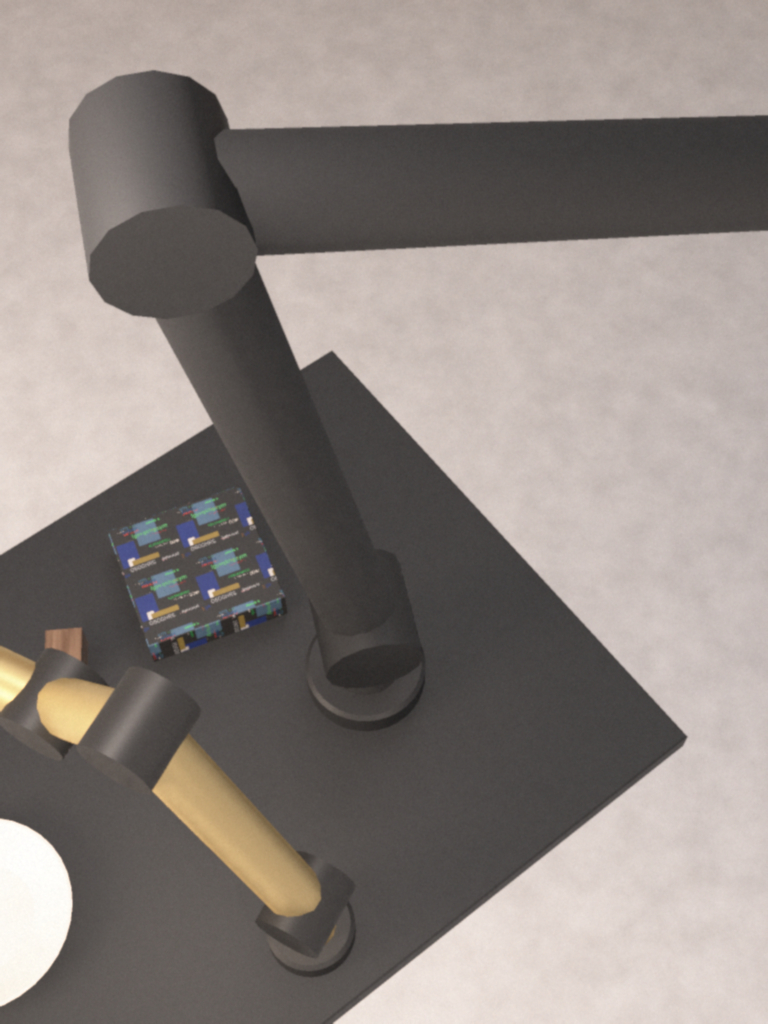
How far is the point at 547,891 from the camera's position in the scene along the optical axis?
210.5 cm

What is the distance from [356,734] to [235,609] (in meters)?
0.17

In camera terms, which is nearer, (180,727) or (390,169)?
(390,169)

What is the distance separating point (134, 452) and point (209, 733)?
1209 millimetres

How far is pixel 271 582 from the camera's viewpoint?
1.39 m

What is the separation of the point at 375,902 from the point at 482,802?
0.14m

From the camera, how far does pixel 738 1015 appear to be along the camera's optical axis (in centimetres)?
201.6

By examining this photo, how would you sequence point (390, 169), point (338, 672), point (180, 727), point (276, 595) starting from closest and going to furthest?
point (390, 169) < point (180, 727) < point (338, 672) < point (276, 595)

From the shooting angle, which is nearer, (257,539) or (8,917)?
(8,917)

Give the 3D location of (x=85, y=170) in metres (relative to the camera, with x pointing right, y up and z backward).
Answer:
(-0.155, 0.177, -0.731)

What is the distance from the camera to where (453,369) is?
257.4 centimetres

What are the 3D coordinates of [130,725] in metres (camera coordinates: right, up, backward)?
(-0.170, -0.143, -0.944)

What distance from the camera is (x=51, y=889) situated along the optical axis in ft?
4.16

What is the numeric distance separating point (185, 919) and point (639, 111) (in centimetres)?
212.9

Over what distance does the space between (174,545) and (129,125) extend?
2.405ft

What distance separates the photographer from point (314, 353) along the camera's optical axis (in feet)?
8.51

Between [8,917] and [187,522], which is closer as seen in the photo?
[8,917]

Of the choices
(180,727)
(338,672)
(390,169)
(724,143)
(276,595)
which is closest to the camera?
(390,169)

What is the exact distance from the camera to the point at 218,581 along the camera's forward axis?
54.83 inches

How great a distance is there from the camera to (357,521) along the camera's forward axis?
1.08 meters

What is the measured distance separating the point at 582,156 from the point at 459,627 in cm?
70.3

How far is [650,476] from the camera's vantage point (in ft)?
8.07

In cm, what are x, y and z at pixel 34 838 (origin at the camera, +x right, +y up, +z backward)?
(-31.8, -29.7, -128.2)
